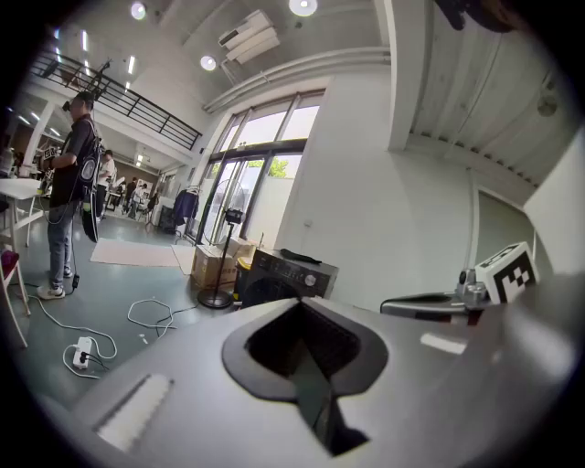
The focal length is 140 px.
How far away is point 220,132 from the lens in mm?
3665

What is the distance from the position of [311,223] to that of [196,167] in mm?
4151

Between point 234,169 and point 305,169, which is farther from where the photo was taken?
point 234,169

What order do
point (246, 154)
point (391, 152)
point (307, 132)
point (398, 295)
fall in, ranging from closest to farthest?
point (398, 295) < point (391, 152) < point (307, 132) < point (246, 154)

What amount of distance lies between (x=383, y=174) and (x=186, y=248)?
385.8 centimetres

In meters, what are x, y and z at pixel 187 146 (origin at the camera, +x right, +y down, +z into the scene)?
(-3.787, -3.077, 3.693)

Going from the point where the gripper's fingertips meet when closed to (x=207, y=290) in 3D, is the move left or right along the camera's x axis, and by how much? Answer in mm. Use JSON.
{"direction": "left", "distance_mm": 1105}

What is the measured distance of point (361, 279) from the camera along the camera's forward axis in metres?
1.308

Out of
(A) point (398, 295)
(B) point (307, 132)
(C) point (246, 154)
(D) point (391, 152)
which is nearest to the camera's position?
(A) point (398, 295)

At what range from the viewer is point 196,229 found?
10.827 feet

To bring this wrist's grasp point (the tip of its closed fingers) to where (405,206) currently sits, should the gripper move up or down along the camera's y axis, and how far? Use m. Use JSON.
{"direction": "up", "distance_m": 0.338}

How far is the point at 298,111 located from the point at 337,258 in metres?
3.194

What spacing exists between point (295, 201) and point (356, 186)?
30.74 inches

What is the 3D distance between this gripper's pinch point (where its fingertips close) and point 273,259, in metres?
0.836

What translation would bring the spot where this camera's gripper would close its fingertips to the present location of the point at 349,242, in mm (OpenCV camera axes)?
(585, 50, 1311)

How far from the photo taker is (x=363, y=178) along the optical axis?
4.743 feet

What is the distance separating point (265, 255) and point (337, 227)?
906mm

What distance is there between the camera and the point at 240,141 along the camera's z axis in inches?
125.03

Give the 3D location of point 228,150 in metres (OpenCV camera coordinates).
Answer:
(-1.765, -2.236, 3.190)

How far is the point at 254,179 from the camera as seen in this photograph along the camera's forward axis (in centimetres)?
264.8

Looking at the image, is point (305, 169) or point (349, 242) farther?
point (305, 169)

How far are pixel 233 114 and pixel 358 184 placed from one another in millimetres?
5119

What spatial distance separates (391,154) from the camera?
1.320 m

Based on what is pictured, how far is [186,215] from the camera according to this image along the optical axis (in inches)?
121.55

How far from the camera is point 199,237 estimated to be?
3.093 m

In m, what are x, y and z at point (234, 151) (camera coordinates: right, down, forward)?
(-1.515, -2.072, 3.026)

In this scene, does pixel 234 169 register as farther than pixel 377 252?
Yes
